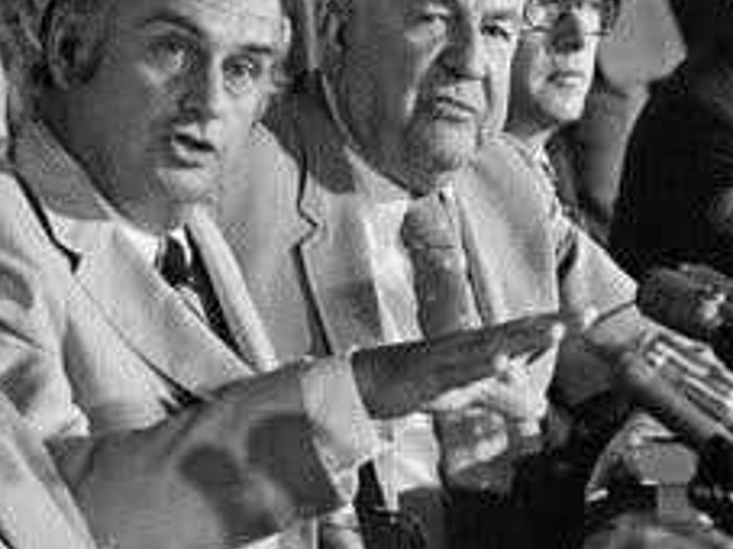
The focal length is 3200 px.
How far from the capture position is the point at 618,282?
3.84 metres

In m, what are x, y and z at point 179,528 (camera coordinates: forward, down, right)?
(2.44, 0.19, -0.14)

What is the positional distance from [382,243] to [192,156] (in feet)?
2.13

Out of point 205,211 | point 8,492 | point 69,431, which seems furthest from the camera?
point 205,211

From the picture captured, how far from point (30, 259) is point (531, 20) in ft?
5.87

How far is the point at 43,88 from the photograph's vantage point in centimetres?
285

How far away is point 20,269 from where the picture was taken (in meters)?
2.60

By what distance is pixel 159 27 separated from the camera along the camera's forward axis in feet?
9.25

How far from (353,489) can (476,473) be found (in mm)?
421

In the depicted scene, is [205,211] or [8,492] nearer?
[8,492]

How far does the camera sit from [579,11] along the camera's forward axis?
4404mm

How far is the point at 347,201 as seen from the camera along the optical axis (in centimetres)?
335

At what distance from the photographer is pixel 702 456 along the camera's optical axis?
1.83 m

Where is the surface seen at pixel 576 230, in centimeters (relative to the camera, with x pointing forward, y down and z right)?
(381, -5, 25)

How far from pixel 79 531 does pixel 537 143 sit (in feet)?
7.02

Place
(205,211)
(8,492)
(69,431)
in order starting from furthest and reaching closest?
(205,211), (69,431), (8,492)

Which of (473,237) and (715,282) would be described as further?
(473,237)

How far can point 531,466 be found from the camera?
340 cm

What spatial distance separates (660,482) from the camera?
260cm

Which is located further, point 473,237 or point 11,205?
point 473,237

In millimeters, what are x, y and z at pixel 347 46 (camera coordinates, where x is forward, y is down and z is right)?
(3452, -245, -21)

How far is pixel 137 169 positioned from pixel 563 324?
0.71m

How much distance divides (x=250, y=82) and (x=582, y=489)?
2.49 feet
